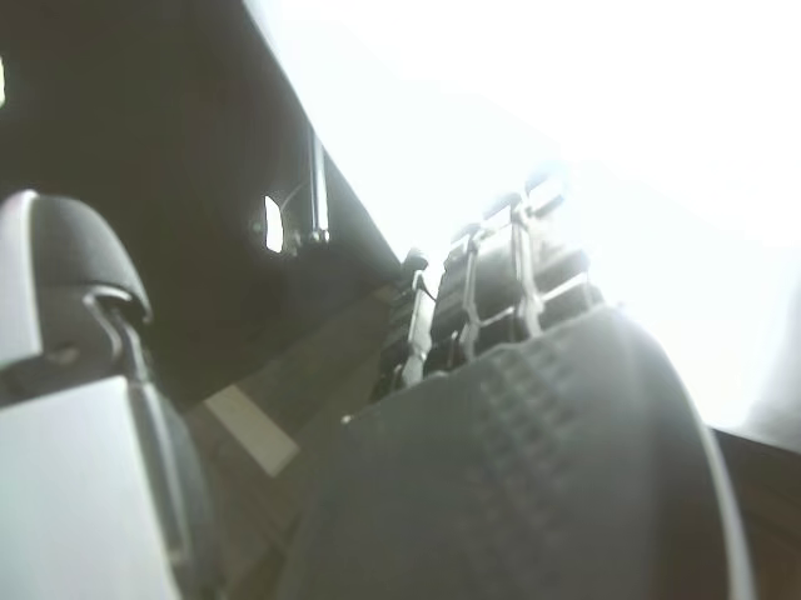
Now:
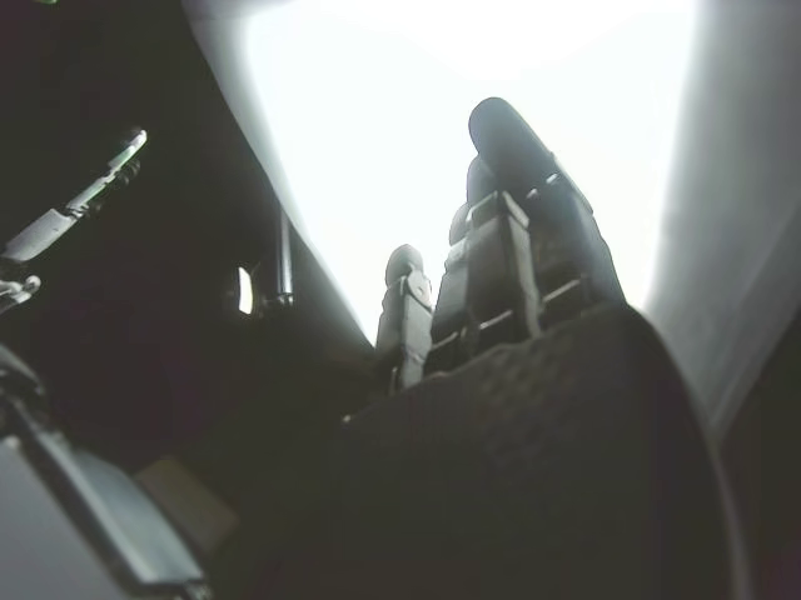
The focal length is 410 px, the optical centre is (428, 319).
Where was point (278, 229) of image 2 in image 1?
[312, 155]
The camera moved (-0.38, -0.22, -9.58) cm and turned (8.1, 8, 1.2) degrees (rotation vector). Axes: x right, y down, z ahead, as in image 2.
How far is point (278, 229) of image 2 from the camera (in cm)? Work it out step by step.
Same point in image 1: (312, 155)
Lens distortion: small
Corrected for the turn = (312, 155) rotated by (-8.1, -8, -1.2) degrees = (251, 216)
Shift in x = 251 - 278 = -27 px
Pixels from centre = 251 - 428 = -177 px
Depth = (focal length * move right - pixels from centre * move ahead) / shift = (410 * (-0.38) - (-177) * (-9.58)) / (-27) = (-155.8 - 1695.66) / (-27) = -1851.46 / (-27) = 68.6 cm
